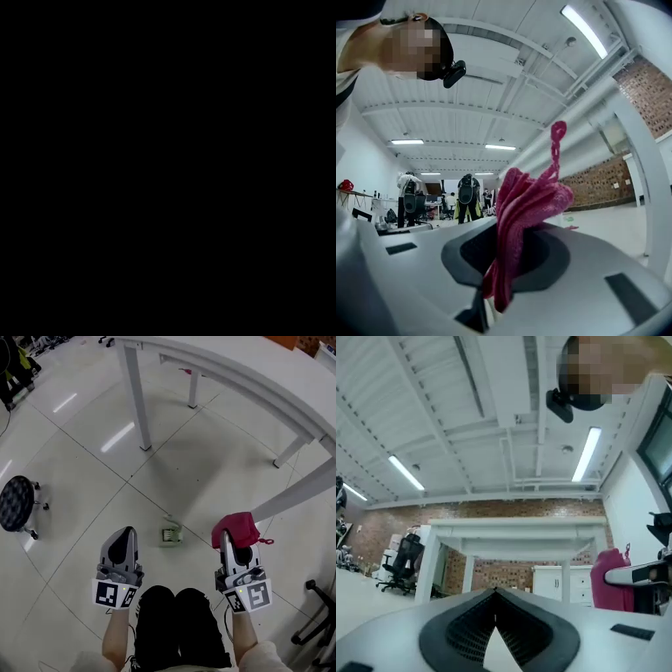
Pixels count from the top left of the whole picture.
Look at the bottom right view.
<question>Which is the far one, the point at (570, 504) or the point at (562, 439)?</question>
<answer>The point at (570, 504).</answer>
<question>Has the point at (549, 448) got more than 6m of space between it and the camera?</question>
<answer>No.</answer>
<question>Of the point at (406, 416) and the point at (402, 599), is the latter farther from the camera?</question>
<answer>No.</answer>
<question>Range to the point at (406, 422)? Roughly is fine.</question>
<answer>2.0m.</answer>
<question>What is the distance between the camera and the point at (580, 560)? Roughly is fine.</question>
<answer>2.3m.</answer>
<question>Roughly how far is the point at (549, 448) from the point at (562, 439) in the actual scene? Roughly is fine.</question>
<answer>0.3m.</answer>
